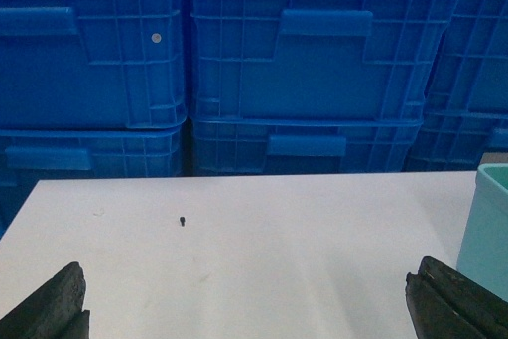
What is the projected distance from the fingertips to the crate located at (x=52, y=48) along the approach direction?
~37.3 centimetres
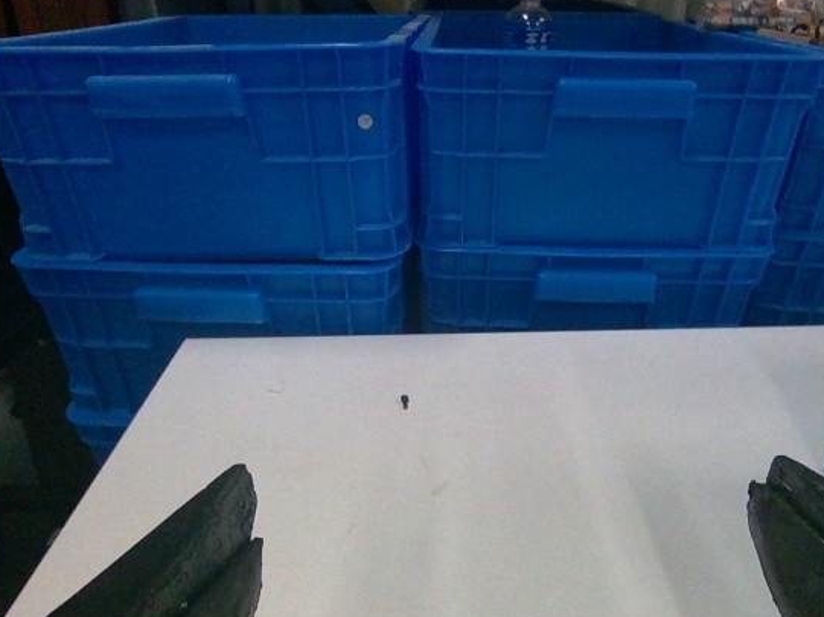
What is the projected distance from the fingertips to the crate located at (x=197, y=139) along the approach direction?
~37.4 centimetres
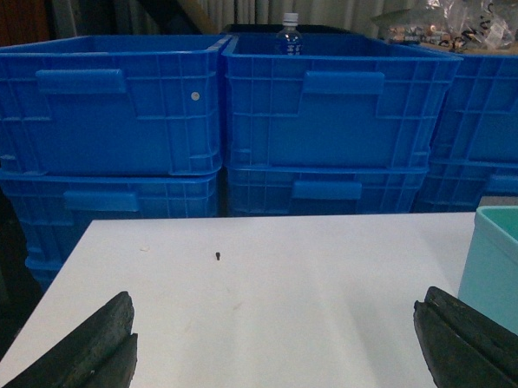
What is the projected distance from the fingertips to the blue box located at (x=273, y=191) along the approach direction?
~41.2 centimetres
